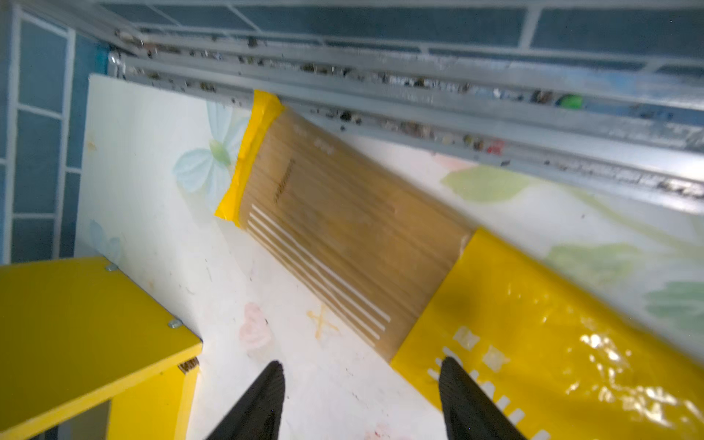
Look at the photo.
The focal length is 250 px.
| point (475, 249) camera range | 4.1 inches. |
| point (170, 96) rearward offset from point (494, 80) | 2.9 inches. |
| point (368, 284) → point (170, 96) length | 10.2 inches. |
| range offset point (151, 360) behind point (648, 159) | 3.6 inches. |
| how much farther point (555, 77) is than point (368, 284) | 0.8 inches. |
